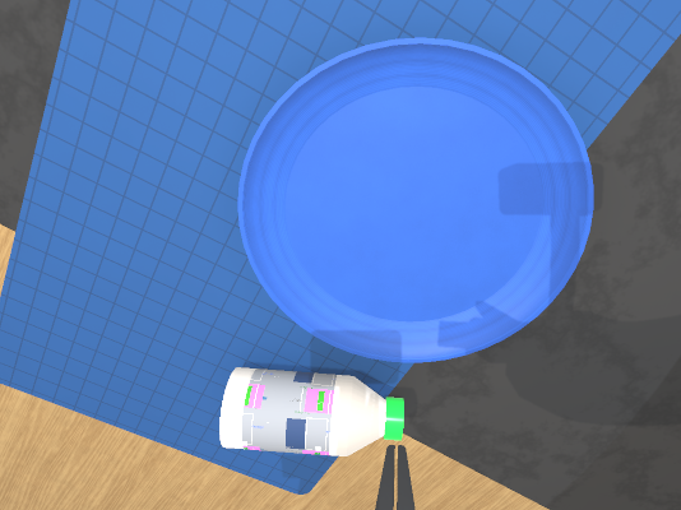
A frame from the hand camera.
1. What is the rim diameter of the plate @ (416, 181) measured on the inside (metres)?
~0.212m.
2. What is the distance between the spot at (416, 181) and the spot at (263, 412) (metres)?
~0.188m.
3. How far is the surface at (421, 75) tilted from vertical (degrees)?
~66°.
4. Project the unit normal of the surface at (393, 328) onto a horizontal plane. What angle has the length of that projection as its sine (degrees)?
~23°.
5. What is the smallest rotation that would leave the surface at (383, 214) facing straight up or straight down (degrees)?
~0°.
